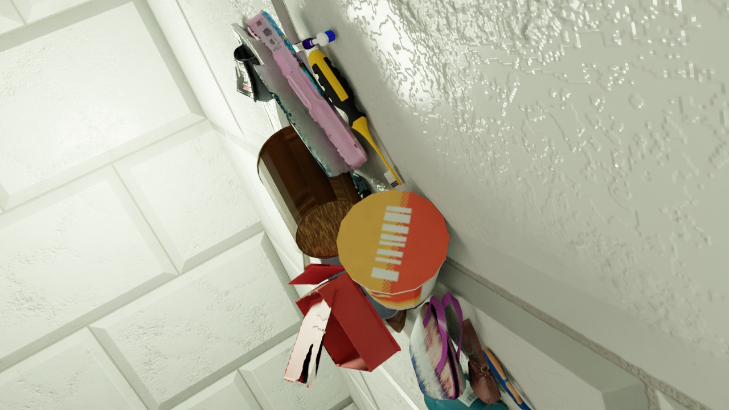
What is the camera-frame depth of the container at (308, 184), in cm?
74.1
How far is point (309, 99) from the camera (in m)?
0.658
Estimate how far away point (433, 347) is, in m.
0.672
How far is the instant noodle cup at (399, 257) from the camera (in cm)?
63.5
